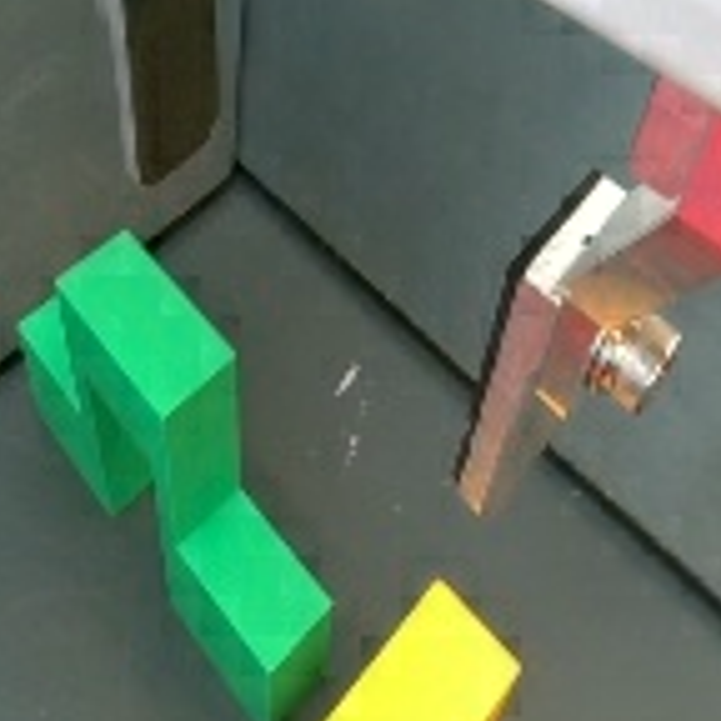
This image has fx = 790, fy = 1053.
Question: What distance is the surface at 67,177 from the camera at?
Answer: 39.7 centimetres

Question: Give the depth of the surface at 52,242 relative to the camera.
Answer: 39.2 centimetres

Question: I'm trying to figure out if the surface at 127,287 or the surface at 147,92 is closer to the camera. Which?
Answer: the surface at 147,92

Question: What depth does the camera see the surface at 232,518 at?
Answer: 28.1 centimetres

